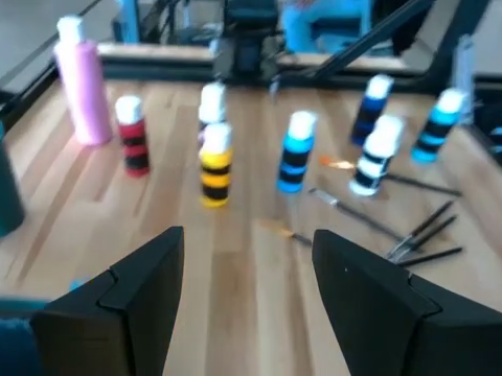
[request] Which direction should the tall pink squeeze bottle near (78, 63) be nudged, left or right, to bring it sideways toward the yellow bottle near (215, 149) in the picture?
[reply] right
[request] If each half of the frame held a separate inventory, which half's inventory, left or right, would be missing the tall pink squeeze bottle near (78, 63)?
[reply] right
